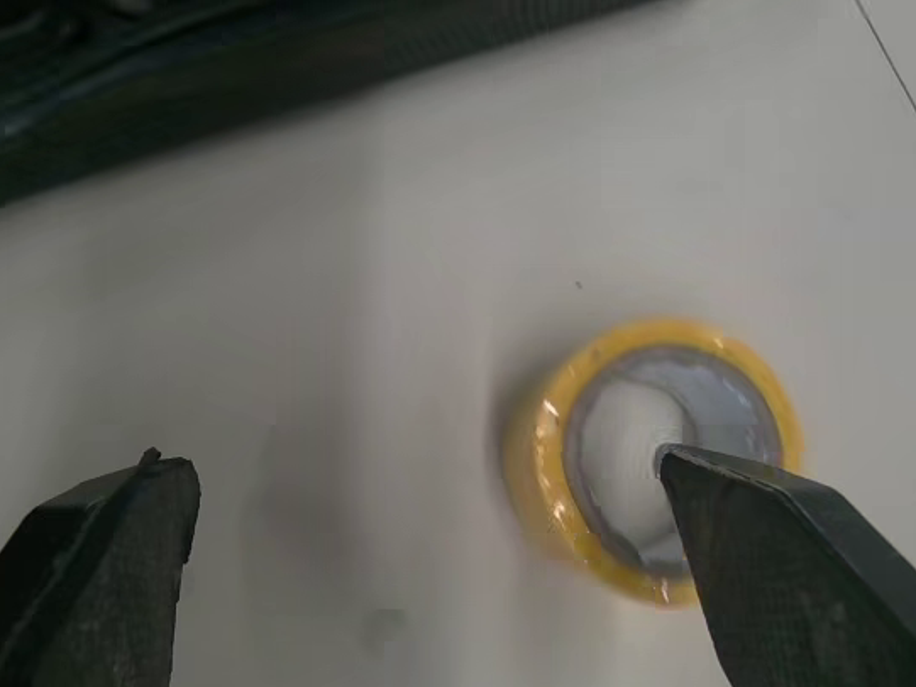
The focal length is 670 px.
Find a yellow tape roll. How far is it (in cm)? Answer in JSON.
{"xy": [547, 459], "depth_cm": 11.4}
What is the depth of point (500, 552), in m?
0.13
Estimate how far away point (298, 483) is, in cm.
12.3
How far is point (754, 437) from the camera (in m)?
0.12
